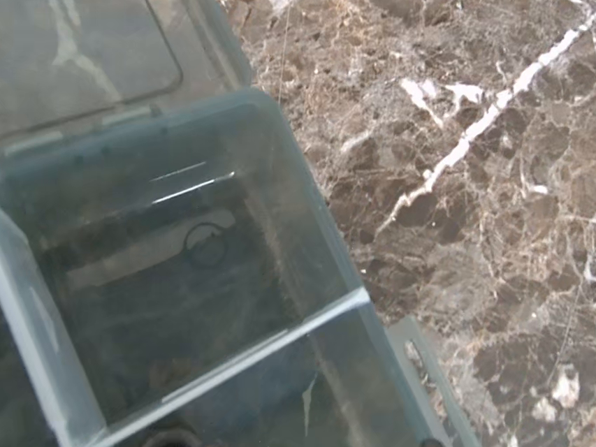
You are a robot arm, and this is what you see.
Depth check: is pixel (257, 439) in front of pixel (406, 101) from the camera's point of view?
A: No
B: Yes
B
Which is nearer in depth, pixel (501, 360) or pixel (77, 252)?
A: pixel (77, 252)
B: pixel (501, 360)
A
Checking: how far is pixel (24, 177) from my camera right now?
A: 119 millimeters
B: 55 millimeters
A
